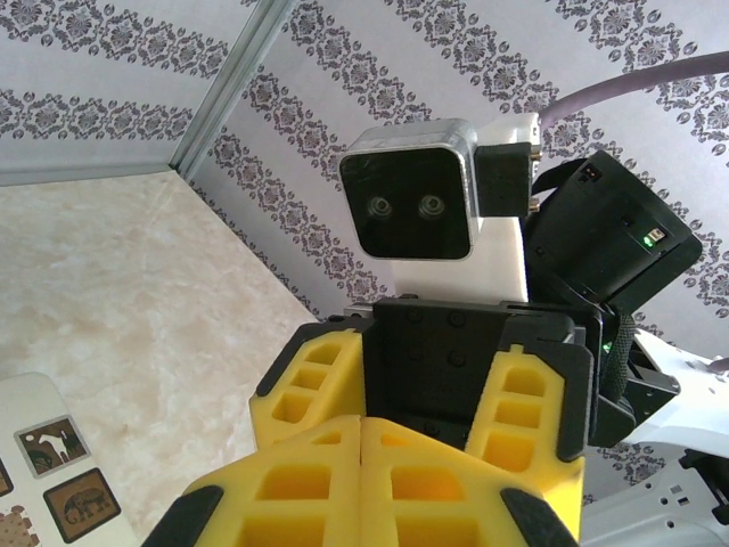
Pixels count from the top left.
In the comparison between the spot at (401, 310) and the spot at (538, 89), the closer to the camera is the spot at (401, 310).
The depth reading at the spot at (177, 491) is 44 cm.
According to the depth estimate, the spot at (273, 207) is 84 cm from the camera.
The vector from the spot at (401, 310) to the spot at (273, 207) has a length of 71 cm.
